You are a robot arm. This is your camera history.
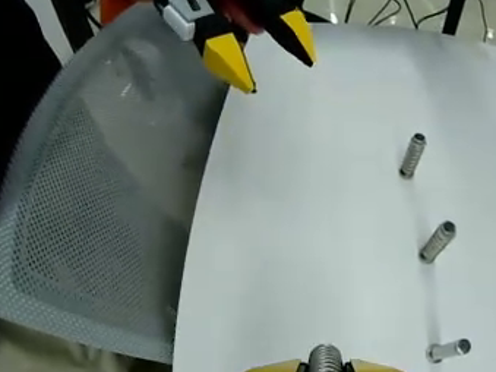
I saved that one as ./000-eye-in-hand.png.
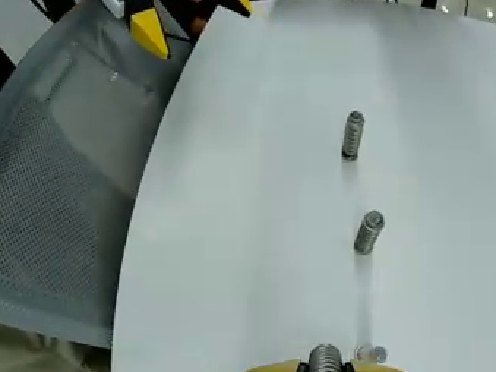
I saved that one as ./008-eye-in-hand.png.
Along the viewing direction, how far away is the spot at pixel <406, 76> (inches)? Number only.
13.5
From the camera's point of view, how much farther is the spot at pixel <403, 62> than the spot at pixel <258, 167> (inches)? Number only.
2.2
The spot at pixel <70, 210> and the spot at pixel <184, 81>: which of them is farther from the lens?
spot at pixel <184, 81>
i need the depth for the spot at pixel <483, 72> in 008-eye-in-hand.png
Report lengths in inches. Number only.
13.3
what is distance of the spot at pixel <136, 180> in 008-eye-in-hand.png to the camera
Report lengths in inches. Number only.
14.5
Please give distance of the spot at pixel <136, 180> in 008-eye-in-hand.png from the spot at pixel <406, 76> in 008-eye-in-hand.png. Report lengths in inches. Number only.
14.2
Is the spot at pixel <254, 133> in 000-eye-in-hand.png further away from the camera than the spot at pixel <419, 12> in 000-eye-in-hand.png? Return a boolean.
false
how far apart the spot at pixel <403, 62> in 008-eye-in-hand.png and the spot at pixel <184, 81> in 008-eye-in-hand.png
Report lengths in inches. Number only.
11.6
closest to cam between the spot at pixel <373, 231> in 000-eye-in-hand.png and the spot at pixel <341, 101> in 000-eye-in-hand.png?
spot at pixel <373, 231> in 000-eye-in-hand.png
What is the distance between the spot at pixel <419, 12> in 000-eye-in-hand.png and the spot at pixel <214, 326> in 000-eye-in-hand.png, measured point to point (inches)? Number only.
111.4
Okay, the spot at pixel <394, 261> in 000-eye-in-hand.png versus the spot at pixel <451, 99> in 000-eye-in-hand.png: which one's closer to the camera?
spot at pixel <394, 261> in 000-eye-in-hand.png
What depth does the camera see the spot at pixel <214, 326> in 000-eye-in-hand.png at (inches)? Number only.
9.7
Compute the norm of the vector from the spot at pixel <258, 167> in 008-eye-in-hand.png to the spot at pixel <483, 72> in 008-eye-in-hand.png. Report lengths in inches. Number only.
14.2
